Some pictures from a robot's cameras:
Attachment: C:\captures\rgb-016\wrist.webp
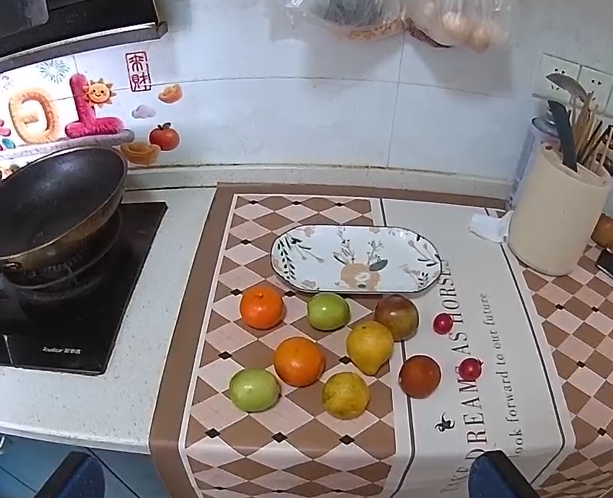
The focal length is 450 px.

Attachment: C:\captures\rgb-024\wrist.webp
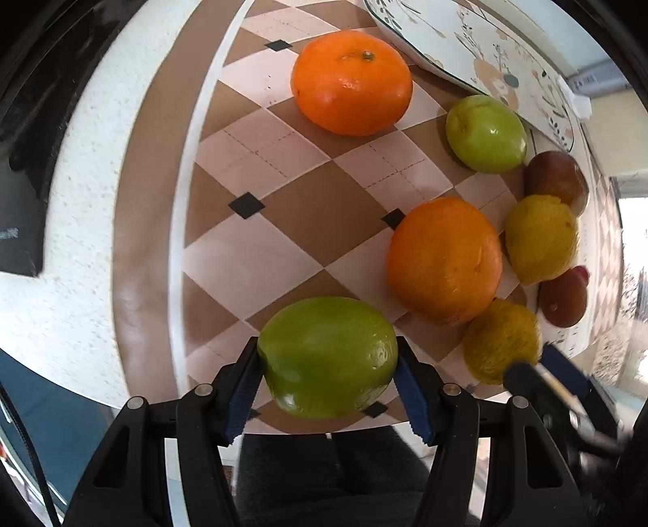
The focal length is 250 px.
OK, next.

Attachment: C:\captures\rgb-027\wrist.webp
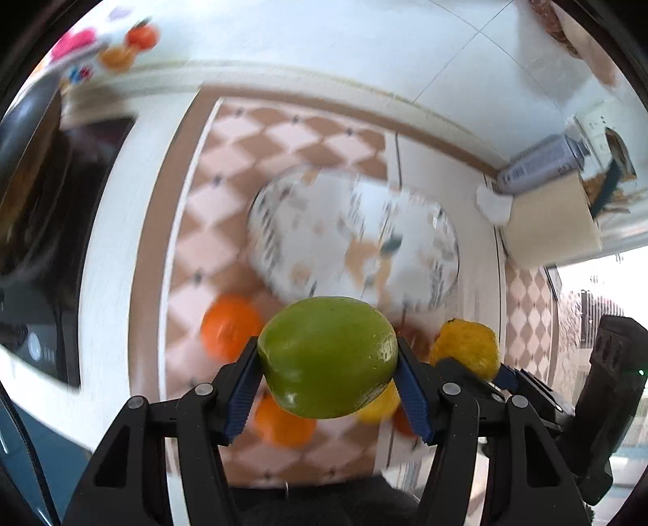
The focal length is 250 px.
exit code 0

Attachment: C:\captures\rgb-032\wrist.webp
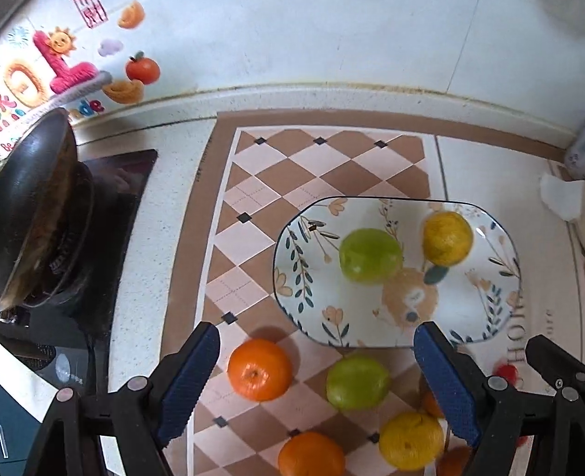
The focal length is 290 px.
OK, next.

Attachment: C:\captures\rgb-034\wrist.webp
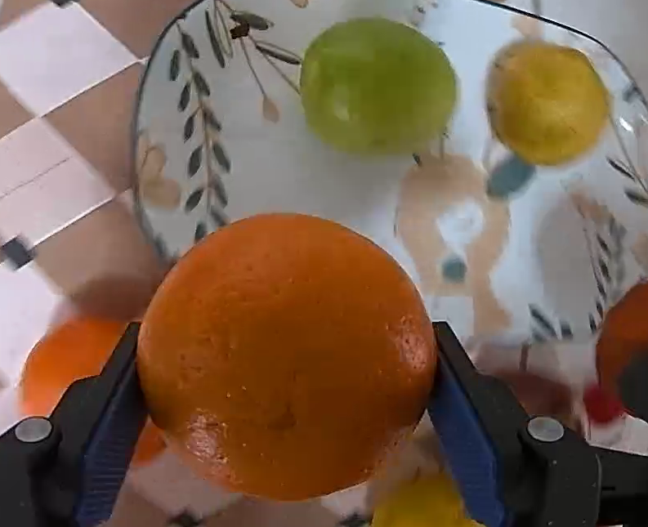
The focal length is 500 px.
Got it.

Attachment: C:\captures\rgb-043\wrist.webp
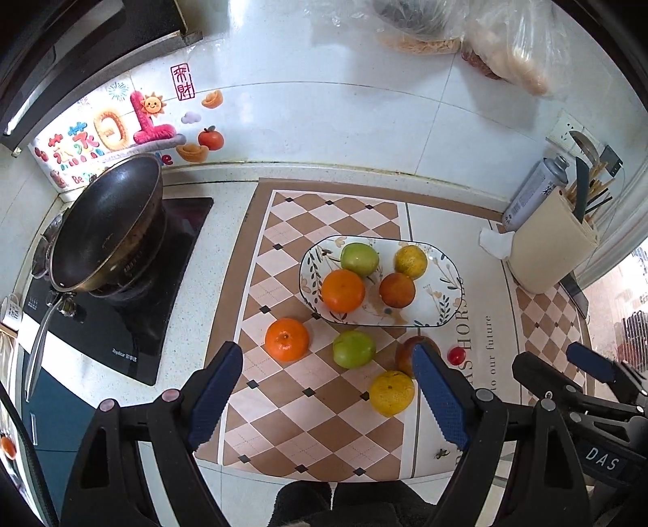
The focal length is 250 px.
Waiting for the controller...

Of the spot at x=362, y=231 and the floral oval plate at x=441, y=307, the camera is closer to the floral oval plate at x=441, y=307.
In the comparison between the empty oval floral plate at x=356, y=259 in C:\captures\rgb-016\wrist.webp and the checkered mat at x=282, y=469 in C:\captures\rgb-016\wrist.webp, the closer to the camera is the checkered mat.
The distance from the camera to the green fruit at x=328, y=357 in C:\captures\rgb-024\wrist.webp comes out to 8.6 cm.
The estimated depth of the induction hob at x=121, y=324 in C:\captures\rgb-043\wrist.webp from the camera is 34.5 cm.
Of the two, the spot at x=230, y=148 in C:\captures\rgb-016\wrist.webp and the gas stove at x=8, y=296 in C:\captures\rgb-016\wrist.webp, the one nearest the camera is the gas stove at x=8, y=296 in C:\captures\rgb-016\wrist.webp.
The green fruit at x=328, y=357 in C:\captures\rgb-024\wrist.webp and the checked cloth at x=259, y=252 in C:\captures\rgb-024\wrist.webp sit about 6.7 cm from each other.
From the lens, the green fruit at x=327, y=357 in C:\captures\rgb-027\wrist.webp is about 8.6 cm away.
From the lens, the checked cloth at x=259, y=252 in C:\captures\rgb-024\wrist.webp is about 12.5 cm away.
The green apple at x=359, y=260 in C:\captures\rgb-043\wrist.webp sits 36.8 cm from the camera.
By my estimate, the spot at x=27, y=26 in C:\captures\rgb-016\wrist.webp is 45.1 cm from the camera.
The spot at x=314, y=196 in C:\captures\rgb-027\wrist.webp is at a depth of 28.8 cm.
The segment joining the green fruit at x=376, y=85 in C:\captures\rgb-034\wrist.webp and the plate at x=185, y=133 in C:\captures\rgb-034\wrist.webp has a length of 7.7 cm.
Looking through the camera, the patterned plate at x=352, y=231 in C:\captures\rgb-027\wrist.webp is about 30.0 cm away.
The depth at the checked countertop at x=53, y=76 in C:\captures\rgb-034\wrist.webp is 18.3 cm.
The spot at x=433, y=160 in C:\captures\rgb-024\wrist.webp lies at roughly 13.8 cm from the camera.
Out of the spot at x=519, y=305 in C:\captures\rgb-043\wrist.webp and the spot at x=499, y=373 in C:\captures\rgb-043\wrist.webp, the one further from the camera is the spot at x=519, y=305 in C:\captures\rgb-043\wrist.webp.
